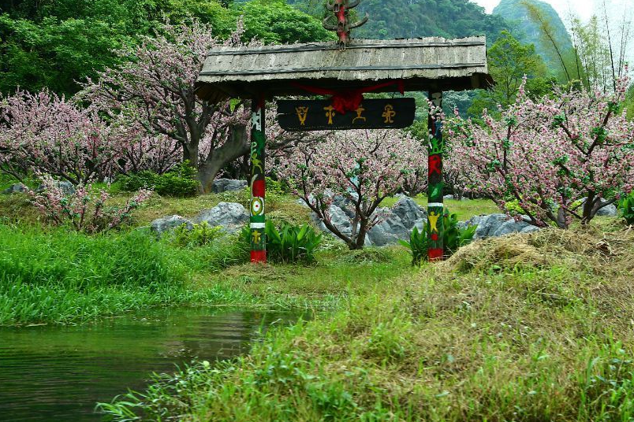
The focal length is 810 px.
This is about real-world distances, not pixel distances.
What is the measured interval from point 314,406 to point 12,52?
27652 mm

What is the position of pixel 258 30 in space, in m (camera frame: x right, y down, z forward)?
(-2.33, -7.16, 31.94)

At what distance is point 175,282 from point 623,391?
24.4 feet

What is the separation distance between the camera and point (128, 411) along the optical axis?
4.97m

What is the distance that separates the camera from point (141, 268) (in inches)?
437

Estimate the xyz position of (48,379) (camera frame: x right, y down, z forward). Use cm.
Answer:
(-198, 124, 594)

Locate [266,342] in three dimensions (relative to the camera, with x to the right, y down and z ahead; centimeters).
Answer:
(-38, 96, 598)

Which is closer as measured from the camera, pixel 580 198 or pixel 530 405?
pixel 530 405

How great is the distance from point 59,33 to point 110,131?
8.84 m

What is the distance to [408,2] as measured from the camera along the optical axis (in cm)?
6829

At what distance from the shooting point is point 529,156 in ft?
40.3

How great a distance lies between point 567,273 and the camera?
24.7 feet

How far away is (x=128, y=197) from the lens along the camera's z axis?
19822mm

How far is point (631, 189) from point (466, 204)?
12.1 m

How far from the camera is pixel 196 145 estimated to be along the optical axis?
2194 centimetres

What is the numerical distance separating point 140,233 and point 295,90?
3828 mm

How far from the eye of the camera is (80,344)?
294 inches

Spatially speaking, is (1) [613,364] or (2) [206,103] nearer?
(1) [613,364]

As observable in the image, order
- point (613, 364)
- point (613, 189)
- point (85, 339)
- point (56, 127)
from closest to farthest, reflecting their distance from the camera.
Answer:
point (613, 364), point (85, 339), point (613, 189), point (56, 127)

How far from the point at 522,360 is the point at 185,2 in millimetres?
30200

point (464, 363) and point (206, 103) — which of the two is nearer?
point (464, 363)

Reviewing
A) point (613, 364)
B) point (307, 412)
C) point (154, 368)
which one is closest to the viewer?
point (307, 412)

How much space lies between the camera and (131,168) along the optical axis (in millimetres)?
22957
